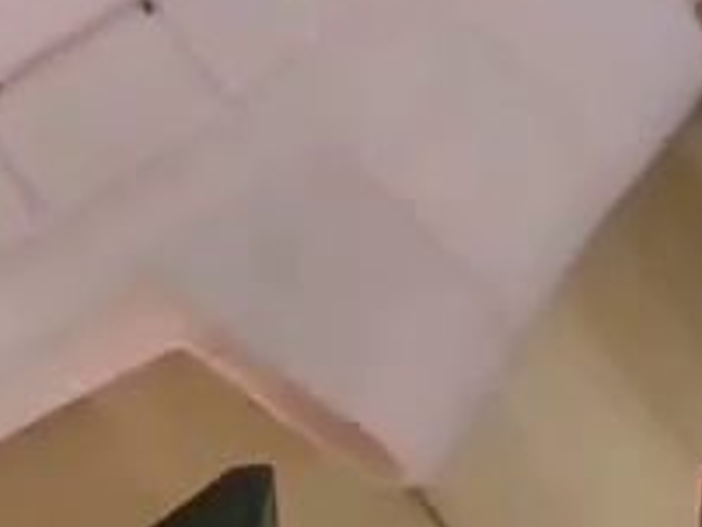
Looking through the camera, the surface at (x=333, y=137) is about 13.6 centimetres away.
From the viewpoint of this photo, the surface at (x=539, y=26) is 14.0 centimetres away.
The camera is separated from the surface at (x=291, y=357) by 13.4 centimetres.
Along the camera's viewing axis, the surface at (x=218, y=123) is 13.6 centimetres out.
The depth of the surface at (x=525, y=29) is 14.0 centimetres.
In camera coordinates, the surface at (x=57, y=263) has a depth of 13.2 centimetres.
Looking through the camera, the surface at (x=344, y=410) is about 13.4 centimetres away.
